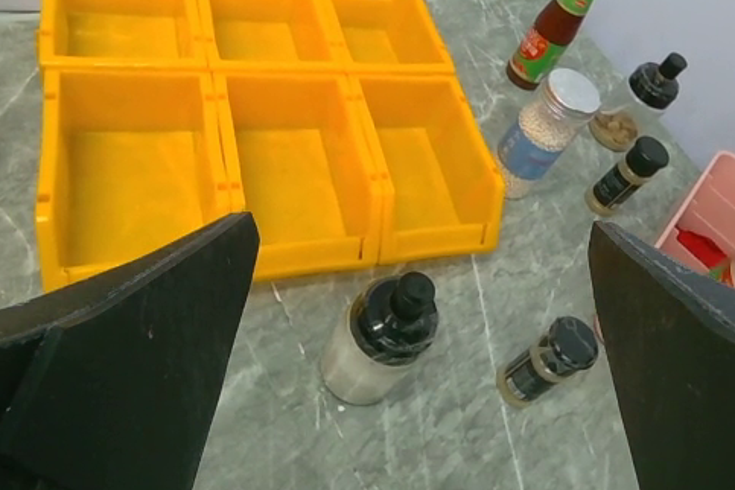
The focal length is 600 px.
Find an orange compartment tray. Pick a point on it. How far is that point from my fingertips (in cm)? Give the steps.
Where the fingertips would meet: at (421, 231), depth ≈ 14.9 cm
Orange compartment tray: at (435, 236), depth ≈ 53.2 cm
Forward = object depth - fingertip depth = 53.2 - 14.9 = 38.3 cm
Right of the fingertips ≈ -0.2 cm
Down from the fingertips ≈ 5.0 cm
Distance = √(forward² + right² + down²) = √(38.3² + (-0.2)² + 5.0²) = 38.6 cm
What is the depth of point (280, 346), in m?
0.467
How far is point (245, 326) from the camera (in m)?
0.466
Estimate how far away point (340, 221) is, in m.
0.552
